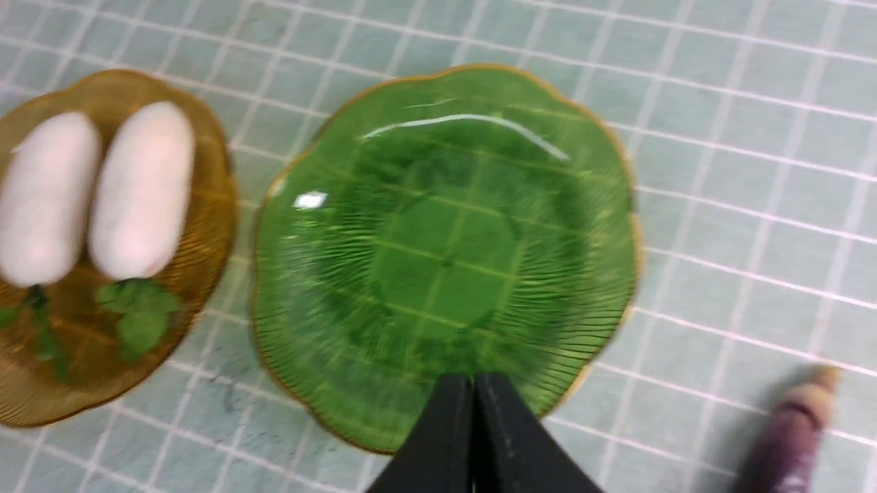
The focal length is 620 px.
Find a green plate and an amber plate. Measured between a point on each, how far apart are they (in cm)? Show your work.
Green plate: pixel (449, 254), depth: about 41.9 cm
Amber plate: pixel (41, 401), depth: about 42.4 cm
Gap in the image plane: about 29.5 cm
Depth gap = 42.4 - 41.9 = 0.5 cm
Distance = sqrt(gap in the image plane^2 + depth gap^2) = sqrt(29.5^2 + 0.5^2) = 29.5 cm
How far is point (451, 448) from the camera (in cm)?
8.7
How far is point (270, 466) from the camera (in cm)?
40.7
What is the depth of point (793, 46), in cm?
40.9
